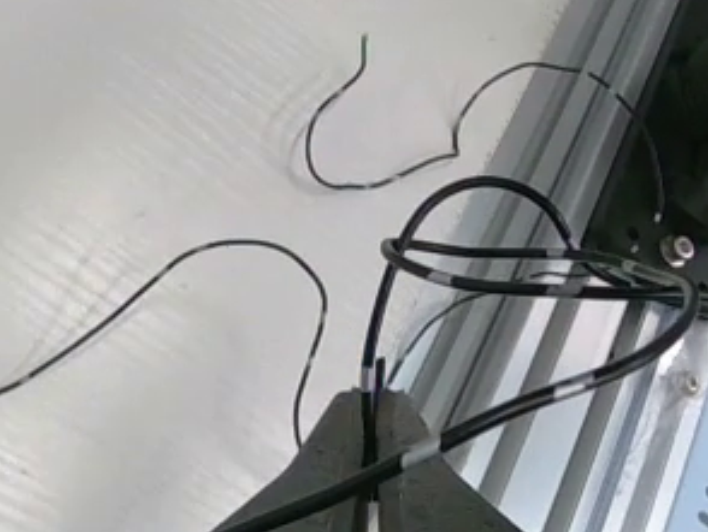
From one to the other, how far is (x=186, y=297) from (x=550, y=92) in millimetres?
183

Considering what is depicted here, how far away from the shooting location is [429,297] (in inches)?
13.23

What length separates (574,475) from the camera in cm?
33.8

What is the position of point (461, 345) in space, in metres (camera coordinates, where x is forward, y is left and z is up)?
(0.336, -0.038, -0.028)

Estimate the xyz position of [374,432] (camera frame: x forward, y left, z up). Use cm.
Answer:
(12.4, -0.3, -2.2)

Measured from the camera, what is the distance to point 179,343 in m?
0.29

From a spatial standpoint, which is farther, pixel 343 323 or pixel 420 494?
pixel 343 323

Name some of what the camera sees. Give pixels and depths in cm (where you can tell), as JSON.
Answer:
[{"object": "aluminium rail", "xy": [569, 364], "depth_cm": 35.3}, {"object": "black cable", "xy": [502, 403]}]

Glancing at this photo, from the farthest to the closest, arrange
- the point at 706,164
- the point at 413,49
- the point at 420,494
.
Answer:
1. the point at 706,164
2. the point at 413,49
3. the point at 420,494

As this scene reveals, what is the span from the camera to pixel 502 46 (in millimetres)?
386

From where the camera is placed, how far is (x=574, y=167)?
1.251 feet

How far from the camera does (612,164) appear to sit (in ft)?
1.27

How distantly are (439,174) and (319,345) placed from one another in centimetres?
8.6

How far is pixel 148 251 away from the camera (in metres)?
0.29

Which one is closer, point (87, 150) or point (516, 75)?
point (87, 150)

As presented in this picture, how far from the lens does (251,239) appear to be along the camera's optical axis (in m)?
0.31

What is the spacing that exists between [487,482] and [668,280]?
0.12m

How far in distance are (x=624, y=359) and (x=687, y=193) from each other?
0.09 m
